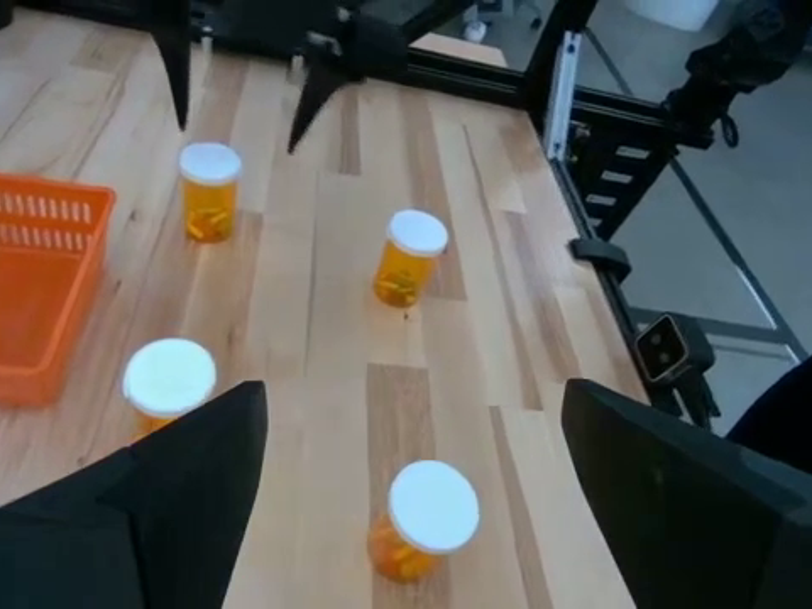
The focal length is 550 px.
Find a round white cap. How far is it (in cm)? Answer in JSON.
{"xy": [418, 234], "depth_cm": 40.0}
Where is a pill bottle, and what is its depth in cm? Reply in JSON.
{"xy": [425, 526], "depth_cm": 25.8}
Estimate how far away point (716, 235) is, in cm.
226.1
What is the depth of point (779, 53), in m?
0.66
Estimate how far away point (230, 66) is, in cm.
62.8
